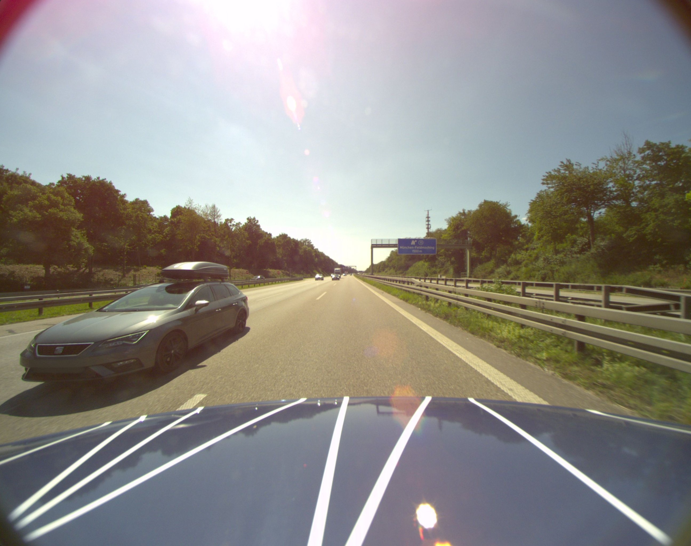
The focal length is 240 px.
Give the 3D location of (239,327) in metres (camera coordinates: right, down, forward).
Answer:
(-2.90, 1.40, 6.54)

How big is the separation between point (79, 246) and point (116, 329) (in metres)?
39.3

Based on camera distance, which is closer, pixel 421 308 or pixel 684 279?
pixel 421 308

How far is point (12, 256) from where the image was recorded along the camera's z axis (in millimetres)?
40459

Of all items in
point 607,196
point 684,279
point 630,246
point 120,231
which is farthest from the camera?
point 120,231

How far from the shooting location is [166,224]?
65.2m

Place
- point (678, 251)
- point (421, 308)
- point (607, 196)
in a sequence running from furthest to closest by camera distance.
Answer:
point (607, 196)
point (678, 251)
point (421, 308)

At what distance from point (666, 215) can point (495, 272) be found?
23915 mm

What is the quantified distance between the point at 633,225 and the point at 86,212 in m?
73.3

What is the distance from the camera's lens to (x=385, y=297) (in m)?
15.4

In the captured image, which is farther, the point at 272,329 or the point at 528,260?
the point at 528,260

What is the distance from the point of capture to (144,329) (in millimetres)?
3775

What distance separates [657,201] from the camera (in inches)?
856

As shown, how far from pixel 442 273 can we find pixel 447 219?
1599 cm

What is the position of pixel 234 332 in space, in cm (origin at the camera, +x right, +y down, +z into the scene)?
(-289, 146, 626)

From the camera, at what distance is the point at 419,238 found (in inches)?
1971

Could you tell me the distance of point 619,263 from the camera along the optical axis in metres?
25.2

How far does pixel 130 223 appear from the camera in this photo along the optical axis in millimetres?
39990

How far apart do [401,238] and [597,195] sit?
2844cm

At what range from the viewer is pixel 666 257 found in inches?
869

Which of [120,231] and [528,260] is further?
[120,231]

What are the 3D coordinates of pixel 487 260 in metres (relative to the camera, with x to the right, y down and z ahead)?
(29.90, -3.16, 51.39)

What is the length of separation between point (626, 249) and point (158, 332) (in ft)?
124
